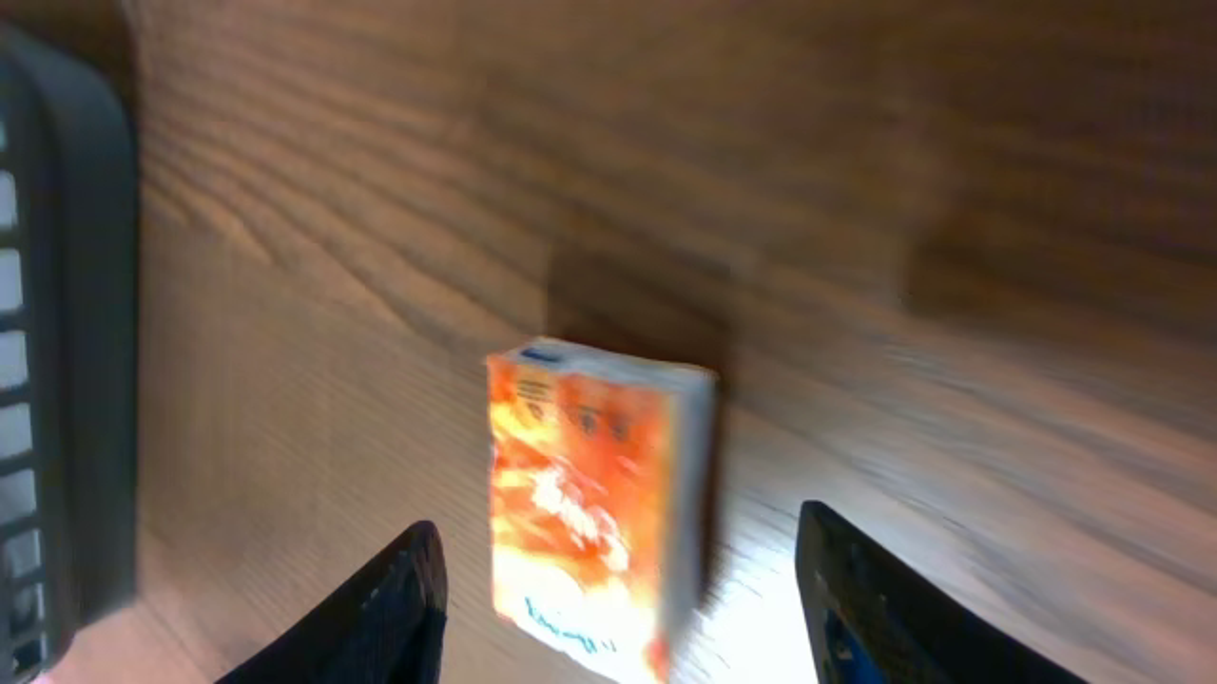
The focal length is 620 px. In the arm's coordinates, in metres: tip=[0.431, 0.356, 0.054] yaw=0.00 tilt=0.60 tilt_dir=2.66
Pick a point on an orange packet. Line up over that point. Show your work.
Orange packet: at (601, 417)
Going straight down, the gripper lands at: (743, 447)
Offset right in the image ≈ -0.021 m
Offset up in the image ≈ 0.012 m
Image right, in the arm's axes = (cos(yaw), sin(yaw)) = (cos(0.00), sin(0.00)) = (1.000, 0.000)
Image up, in the arm's axes = (-sin(yaw), cos(yaw)) = (0.000, 1.000)
Move = offset right × image right + offset up × image up = -0.021 × (1.000, 0.000) + 0.012 × (0.000, 1.000) = (-0.021, 0.012) m
New position = tip + move = (0.431, 0.356) + (-0.021, 0.012) = (0.410, 0.368) m
Distance to move = √((-0.021)² + 0.012²) = 0.024 m
Lined up to begin with (within 0.02 m)? 0.024 ≥ 0.02, so no
